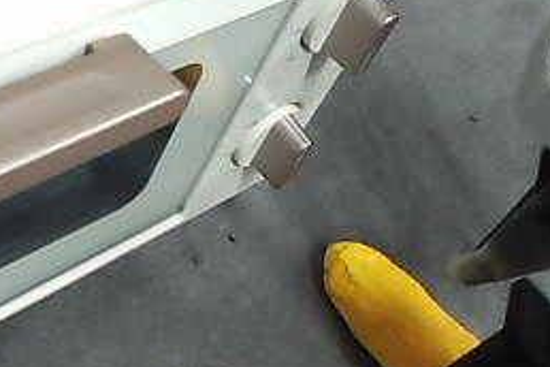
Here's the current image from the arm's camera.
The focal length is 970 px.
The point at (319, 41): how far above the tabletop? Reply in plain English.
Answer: Measured up from the tabletop, the point at (319, 41) is at 14.7cm.
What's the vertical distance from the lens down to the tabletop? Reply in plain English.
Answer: The lens's height over the tabletop is 37.7cm.
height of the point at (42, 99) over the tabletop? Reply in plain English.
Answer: The point at (42, 99) is 19.5cm above the tabletop.
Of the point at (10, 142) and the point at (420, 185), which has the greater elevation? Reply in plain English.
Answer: The one that's higher is the point at (10, 142).
